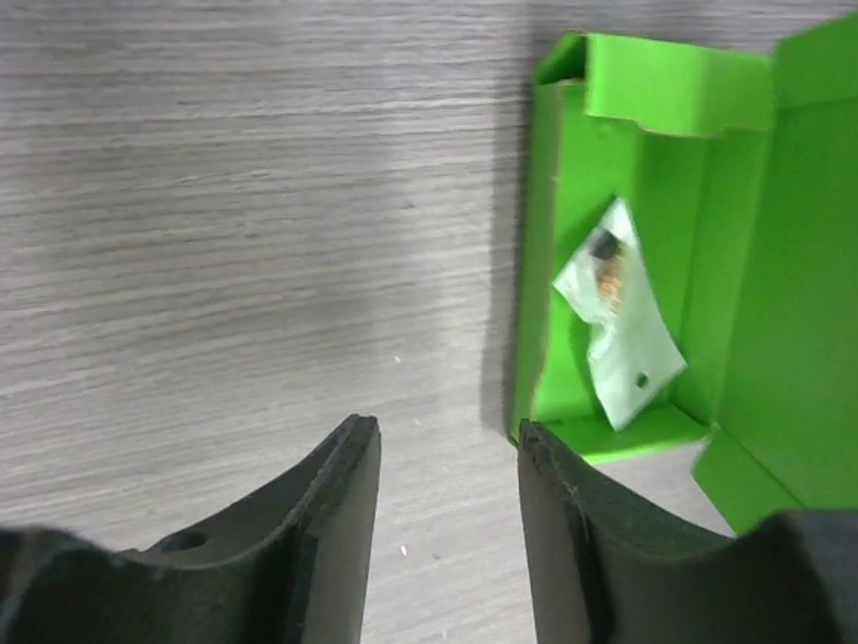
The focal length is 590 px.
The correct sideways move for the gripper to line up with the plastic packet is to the right.
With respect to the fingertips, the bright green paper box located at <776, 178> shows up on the right side of the frame.
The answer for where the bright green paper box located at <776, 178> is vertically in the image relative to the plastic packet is up.
